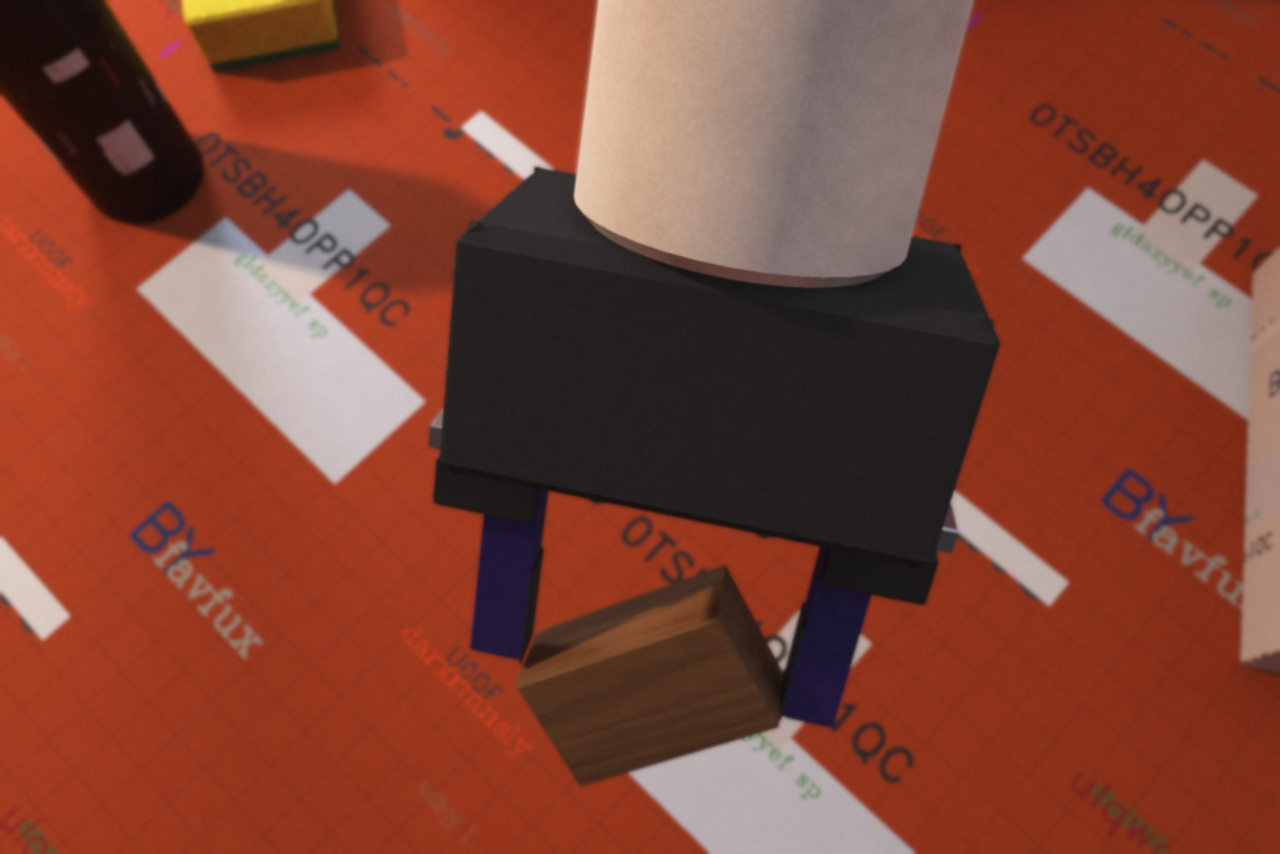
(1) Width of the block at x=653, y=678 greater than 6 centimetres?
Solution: No
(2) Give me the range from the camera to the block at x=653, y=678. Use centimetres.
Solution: Around 25.2 centimetres
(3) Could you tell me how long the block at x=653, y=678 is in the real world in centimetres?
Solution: Around 5.7 centimetres
